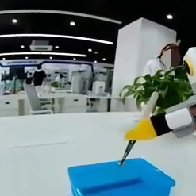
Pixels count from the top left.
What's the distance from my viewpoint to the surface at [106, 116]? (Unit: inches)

44.6 inches

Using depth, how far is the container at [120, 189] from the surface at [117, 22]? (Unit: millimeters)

3918 millimeters

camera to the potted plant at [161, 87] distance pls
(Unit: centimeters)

70.3 centimeters

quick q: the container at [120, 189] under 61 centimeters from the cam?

yes

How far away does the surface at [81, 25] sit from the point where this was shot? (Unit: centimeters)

424.5 centimeters

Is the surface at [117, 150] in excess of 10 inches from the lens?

yes

